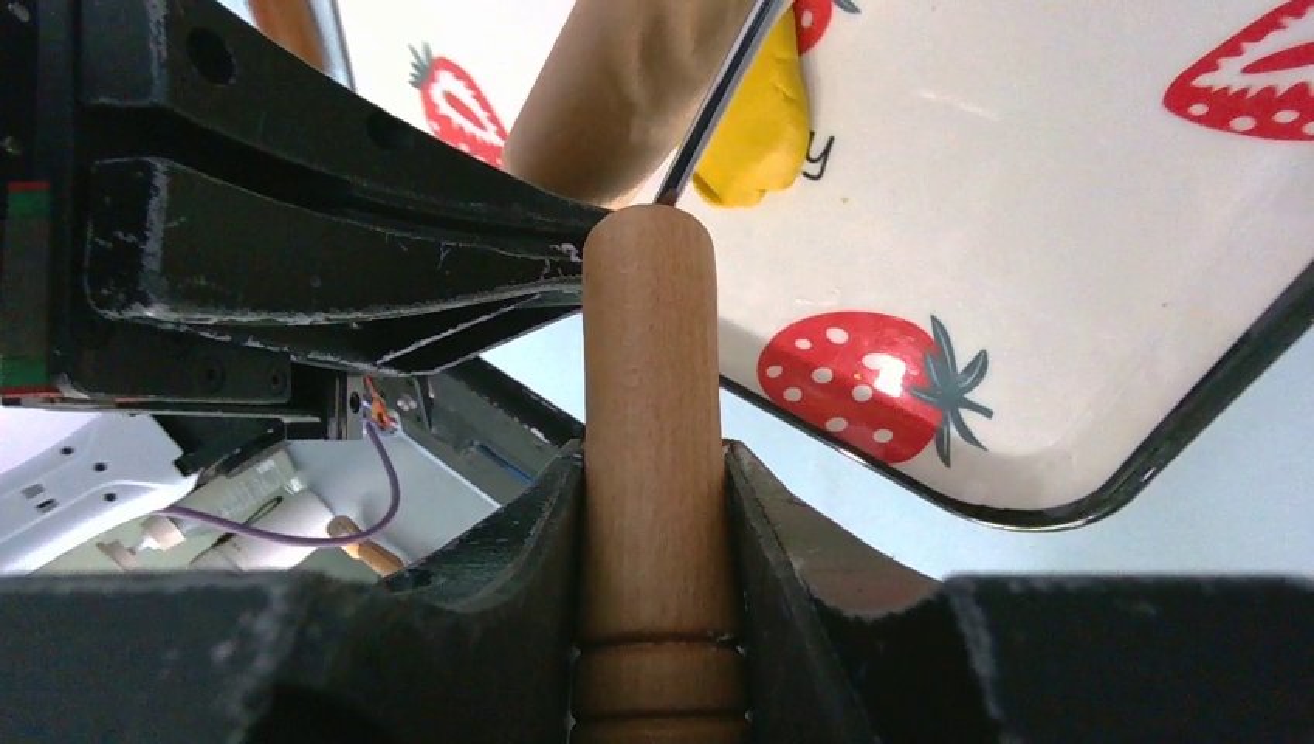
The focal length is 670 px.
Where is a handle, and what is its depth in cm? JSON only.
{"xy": [659, 667], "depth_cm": 10.1}
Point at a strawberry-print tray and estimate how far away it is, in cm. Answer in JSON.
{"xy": [1020, 279], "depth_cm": 19.7}
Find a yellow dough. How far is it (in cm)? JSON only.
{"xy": [755, 154], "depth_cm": 21.7}
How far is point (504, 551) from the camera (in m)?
0.085
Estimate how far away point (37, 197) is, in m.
0.091
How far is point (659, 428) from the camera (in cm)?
11.7
